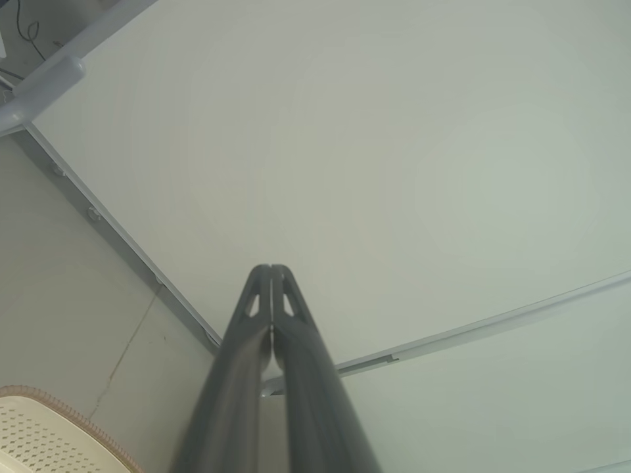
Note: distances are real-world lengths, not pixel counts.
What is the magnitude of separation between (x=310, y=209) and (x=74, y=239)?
0.522 metres

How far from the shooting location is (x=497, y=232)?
75.7 cm

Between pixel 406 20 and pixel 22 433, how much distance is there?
822 mm

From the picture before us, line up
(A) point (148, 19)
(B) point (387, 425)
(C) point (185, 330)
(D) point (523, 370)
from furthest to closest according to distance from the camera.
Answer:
1. (B) point (387, 425)
2. (D) point (523, 370)
3. (C) point (185, 330)
4. (A) point (148, 19)

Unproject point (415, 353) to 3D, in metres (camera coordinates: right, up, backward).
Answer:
(0.295, -0.349, -0.968)

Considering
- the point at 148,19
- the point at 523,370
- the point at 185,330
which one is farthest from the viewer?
the point at 523,370

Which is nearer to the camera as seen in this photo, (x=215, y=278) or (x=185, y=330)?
(x=215, y=278)

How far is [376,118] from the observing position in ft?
2.010

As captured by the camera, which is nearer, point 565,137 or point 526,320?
point 565,137

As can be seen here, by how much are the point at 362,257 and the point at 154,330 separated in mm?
549

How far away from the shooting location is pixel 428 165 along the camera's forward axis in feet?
2.187

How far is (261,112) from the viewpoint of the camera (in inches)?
23.11

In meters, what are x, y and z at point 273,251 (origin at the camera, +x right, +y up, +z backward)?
(-0.099, -0.036, -0.747)

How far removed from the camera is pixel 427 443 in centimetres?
122.5

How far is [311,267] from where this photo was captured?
78.0 centimetres

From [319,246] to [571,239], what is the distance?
56.7cm

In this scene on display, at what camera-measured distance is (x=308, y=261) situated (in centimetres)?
76.9

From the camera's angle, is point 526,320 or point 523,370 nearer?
point 526,320

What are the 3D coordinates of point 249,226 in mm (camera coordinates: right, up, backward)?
(-148, 23, -708)

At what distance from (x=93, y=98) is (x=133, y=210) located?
23.1 centimetres

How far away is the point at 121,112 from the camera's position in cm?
56.2

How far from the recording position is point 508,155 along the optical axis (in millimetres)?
663

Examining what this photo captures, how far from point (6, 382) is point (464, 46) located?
2.971 ft
